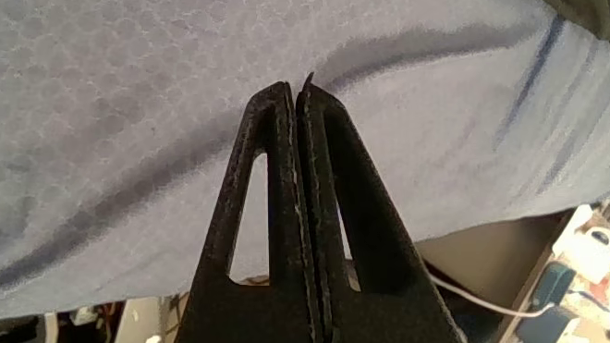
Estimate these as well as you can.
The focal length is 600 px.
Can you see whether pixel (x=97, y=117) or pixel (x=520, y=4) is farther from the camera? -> pixel (x=520, y=4)
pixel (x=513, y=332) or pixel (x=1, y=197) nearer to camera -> pixel (x=1, y=197)
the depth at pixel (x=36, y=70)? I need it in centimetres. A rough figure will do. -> 17
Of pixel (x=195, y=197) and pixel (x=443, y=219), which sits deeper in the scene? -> pixel (x=443, y=219)
